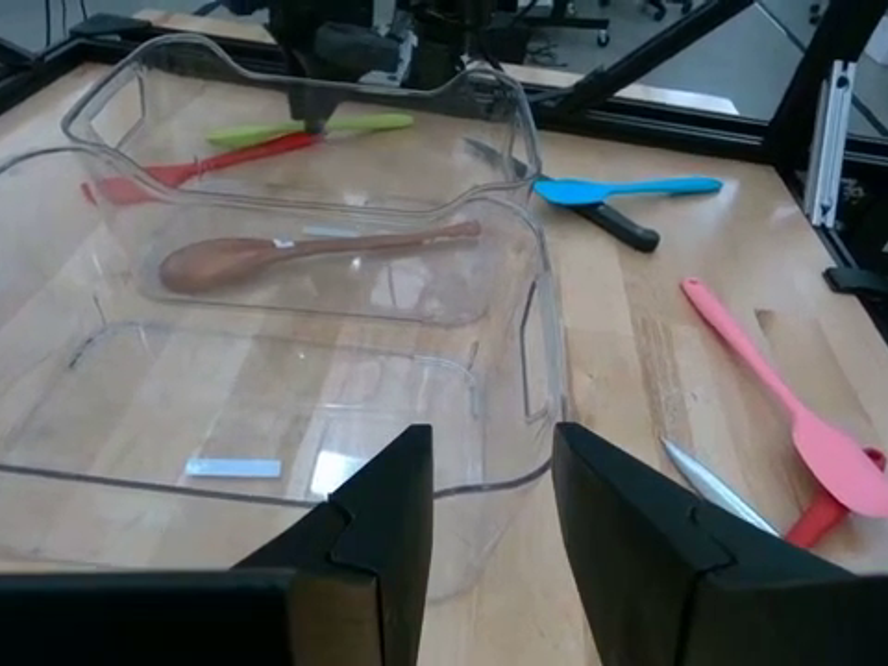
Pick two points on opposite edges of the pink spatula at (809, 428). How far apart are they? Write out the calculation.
Actual size ≈ 19.4 cm
Edges: (684, 280), (884, 516)
Size in pixels = √((884 - 684)² + (516 - 280)²) = 309 px
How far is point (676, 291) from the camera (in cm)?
43.2
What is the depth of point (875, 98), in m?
3.277
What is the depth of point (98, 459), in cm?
28.7
